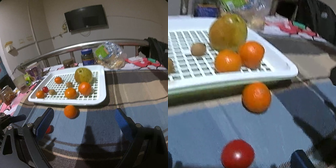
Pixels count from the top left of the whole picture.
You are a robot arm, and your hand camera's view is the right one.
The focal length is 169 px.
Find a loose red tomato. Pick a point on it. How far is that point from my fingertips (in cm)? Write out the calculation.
Where the fingertips would meet: at (230, 149), depth ≈ 13.1 cm
Loose red tomato: at (237, 155), depth ≈ 14.3 cm
Forward = object depth - fingertip depth = 14.3 - 13.1 = 1.2 cm
Right of the fingertips ≈ 0.6 cm
Down from the fingertips ≈ 0.9 cm
Straight-line distance = √(forward² + right² + down²) = √(1.2² + 0.6² + 0.9²) = 1.6 cm
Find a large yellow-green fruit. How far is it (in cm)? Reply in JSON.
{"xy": [227, 31], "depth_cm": 26.5}
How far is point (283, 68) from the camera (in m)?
0.278
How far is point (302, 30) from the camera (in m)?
0.640
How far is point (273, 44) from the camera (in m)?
0.413
